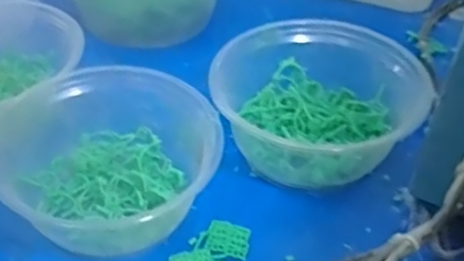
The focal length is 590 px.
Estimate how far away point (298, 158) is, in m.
0.372
